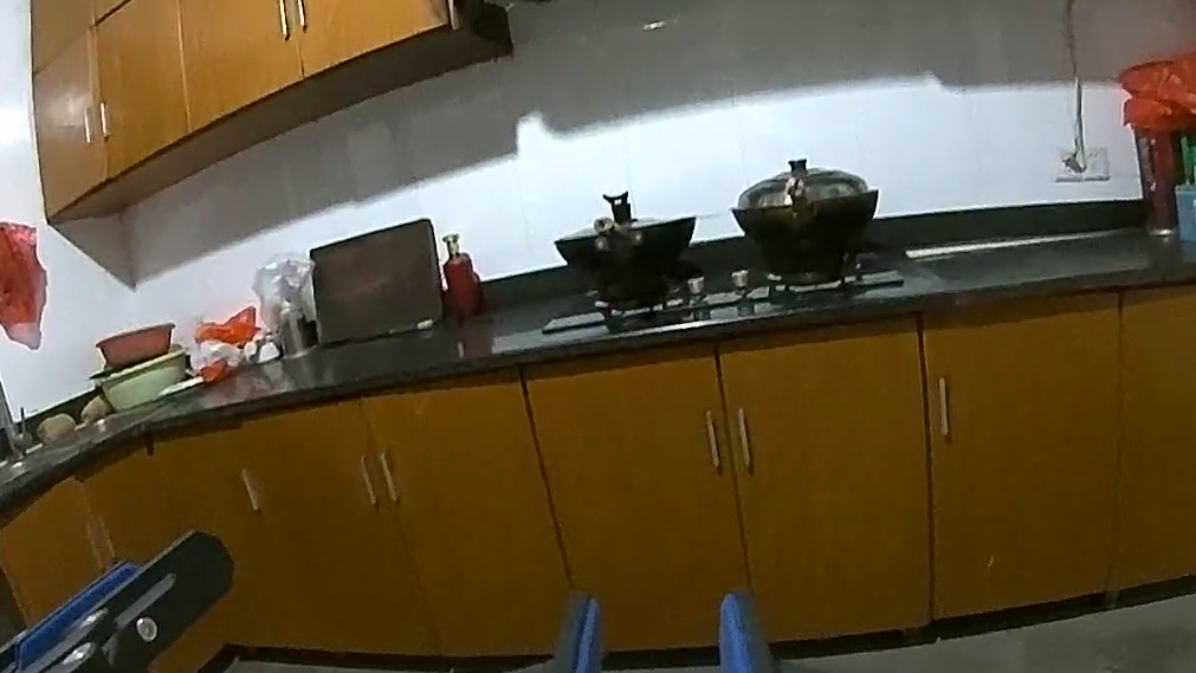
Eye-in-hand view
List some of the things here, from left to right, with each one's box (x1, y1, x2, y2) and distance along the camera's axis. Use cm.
- red bottle: [441, 234, 484, 321], 189.6 cm
- black gas stove: [543, 266, 906, 336], 144.9 cm
- black wok with lid: [555, 193, 696, 308], 148.5 cm
- black wok with lid: [732, 158, 878, 283], 142.2 cm

